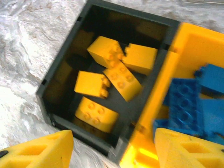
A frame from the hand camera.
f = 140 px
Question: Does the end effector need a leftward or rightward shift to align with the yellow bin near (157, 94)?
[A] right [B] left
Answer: A

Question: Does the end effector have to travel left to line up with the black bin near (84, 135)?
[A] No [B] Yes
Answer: B

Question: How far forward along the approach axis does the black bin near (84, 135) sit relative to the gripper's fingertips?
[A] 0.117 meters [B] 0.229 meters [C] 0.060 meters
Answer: C

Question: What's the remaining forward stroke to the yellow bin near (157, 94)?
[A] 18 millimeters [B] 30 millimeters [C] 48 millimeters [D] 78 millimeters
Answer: C

